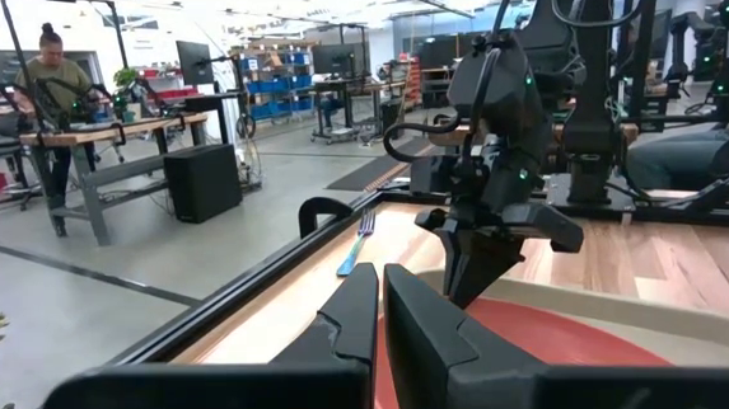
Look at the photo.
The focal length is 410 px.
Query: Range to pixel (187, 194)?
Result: 318.5 cm
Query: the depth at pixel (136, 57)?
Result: 443.4 cm
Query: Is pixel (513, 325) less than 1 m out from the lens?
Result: yes
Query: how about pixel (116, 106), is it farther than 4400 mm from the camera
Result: no
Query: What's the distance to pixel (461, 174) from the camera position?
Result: 36.4 cm
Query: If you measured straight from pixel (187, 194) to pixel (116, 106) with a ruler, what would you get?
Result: 80.0 cm
